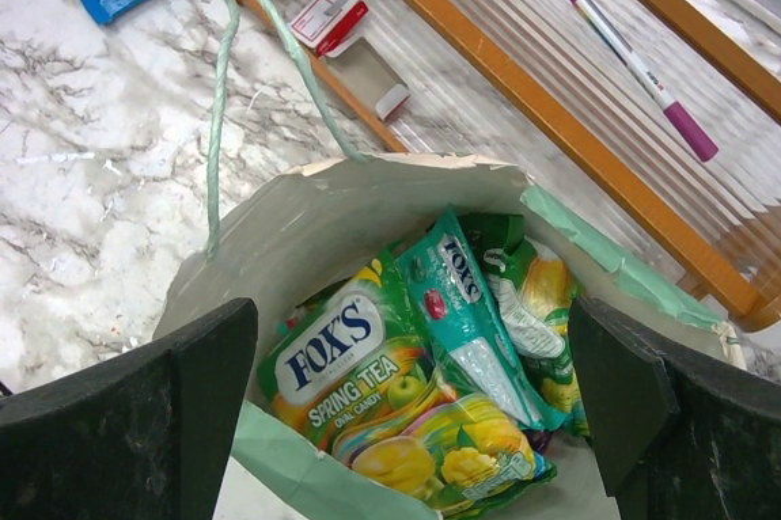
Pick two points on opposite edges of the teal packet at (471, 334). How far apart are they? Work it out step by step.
Actual span ≈ 12.4 cm
Edge pixels: (420, 239), (522, 428)
Span in pixels = √((522 − 420)² + (428 − 239)²) = 215 px
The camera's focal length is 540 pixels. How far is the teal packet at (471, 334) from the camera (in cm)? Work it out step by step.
Distance = focal length × actual span ÷ span in pixels = 540 × 12.4 ÷ 215 = 31.1 cm
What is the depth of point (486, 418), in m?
0.270
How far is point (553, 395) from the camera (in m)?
0.308
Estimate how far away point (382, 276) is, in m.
0.278
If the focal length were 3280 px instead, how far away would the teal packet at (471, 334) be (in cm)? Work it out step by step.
Distance = focal length × actual span ÷ span in pixels = 3280 × 12.4 ÷ 215 = 189.2 cm
